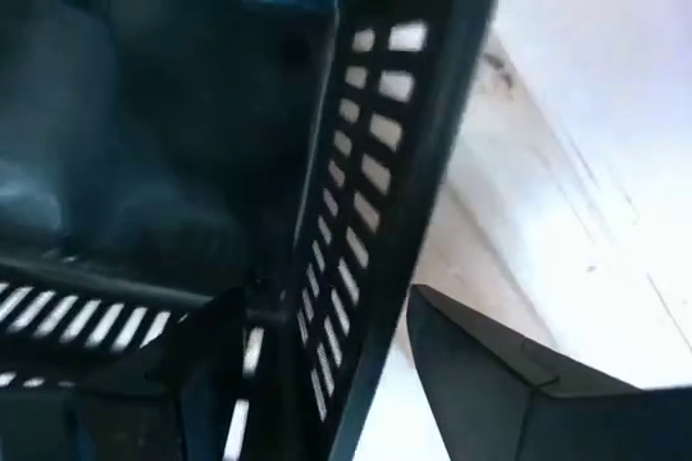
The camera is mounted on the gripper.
the black basket near column 119, row 209 separation from fingertips = 67 mm.
